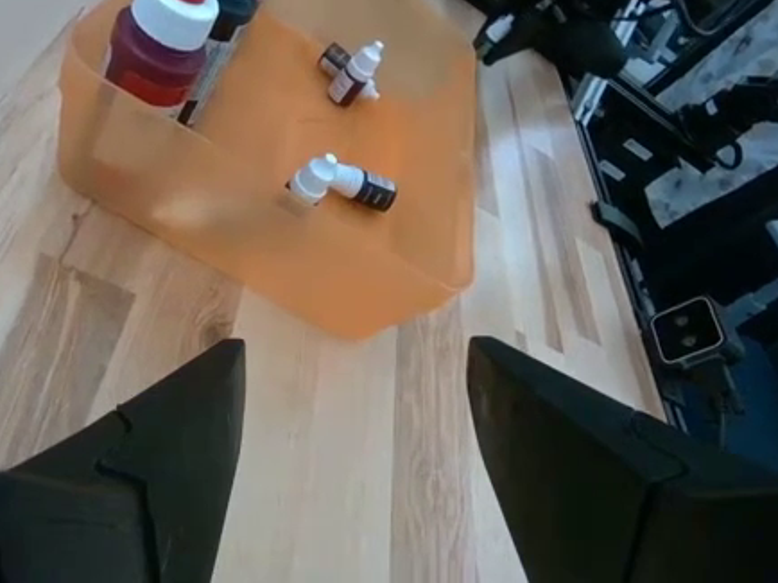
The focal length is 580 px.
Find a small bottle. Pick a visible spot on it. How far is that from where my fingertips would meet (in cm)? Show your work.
Where the fingertips would meet: at (362, 367), depth ≈ 11.0 cm
Small bottle: at (354, 78), depth ≈ 38.4 cm
Forward = object depth - fingertip depth = 38.4 - 11.0 = 27.4 cm
Right of the fingertips ≈ 2.0 cm
Down from the fingertips ≈ -14.3 cm
Total distance = √(forward² + right² + down²) = √(27.4² + 2.0² + (-14.3)²) = 31.0 cm
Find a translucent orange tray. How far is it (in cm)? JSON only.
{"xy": [354, 266], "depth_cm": 24.0}
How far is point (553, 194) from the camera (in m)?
0.511
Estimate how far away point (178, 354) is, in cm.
23.5
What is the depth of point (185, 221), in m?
0.247
